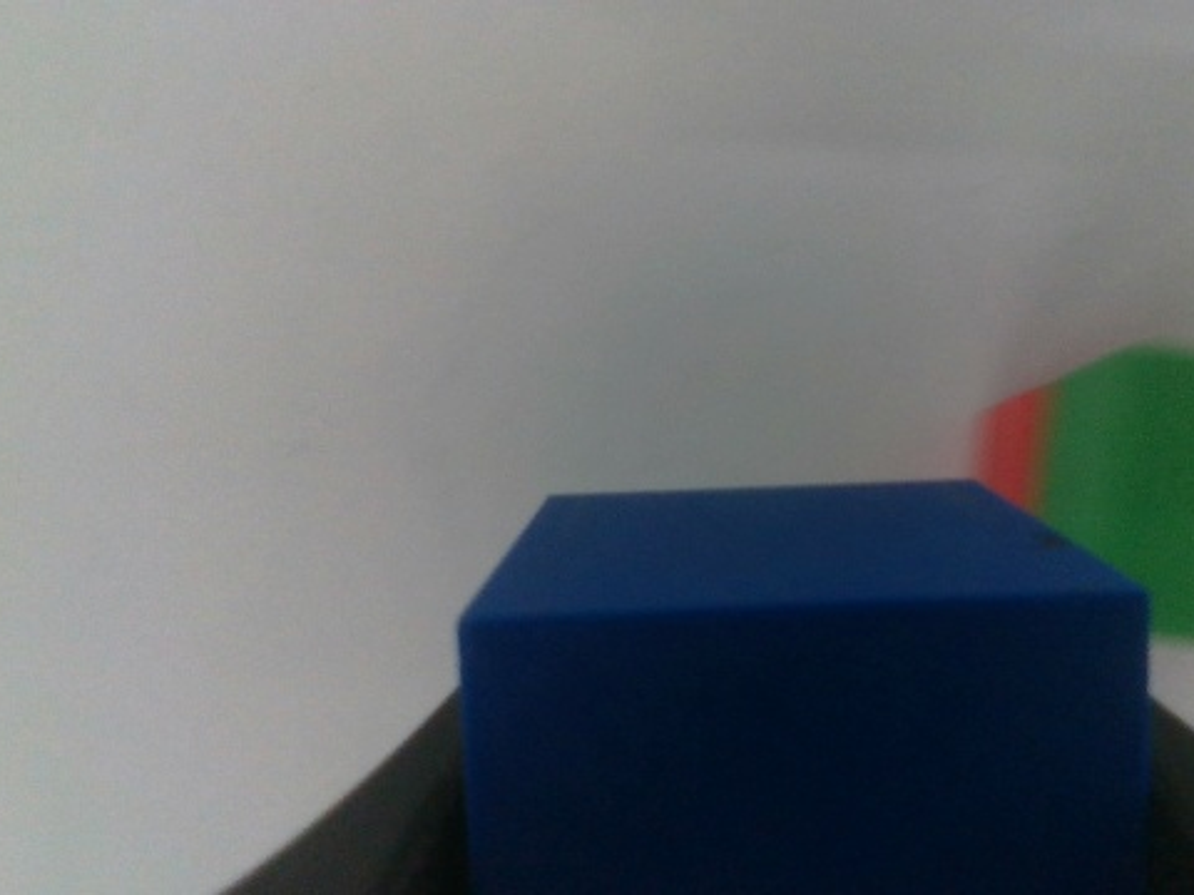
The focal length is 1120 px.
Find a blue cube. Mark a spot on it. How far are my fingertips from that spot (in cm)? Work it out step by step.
Where the fingertips would meet: pixel (792, 741), depth: about 11.9 cm
Blue cube: pixel (809, 679), depth: about 8.7 cm
Forward = object depth - fingertip depth = 8.7 - 11.9 = -3.2 cm
Right of the fingertips: about 0.0 cm
Down from the fingertips: about -1.3 cm
Total distance = sqrt(forward^2 + right^2 + down^2) = sqrt((-3.2)^2 + 0.0^2 + (-1.3)^2) = 3.5 cm
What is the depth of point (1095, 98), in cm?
29.7
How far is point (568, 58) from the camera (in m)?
0.292
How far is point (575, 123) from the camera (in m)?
0.292
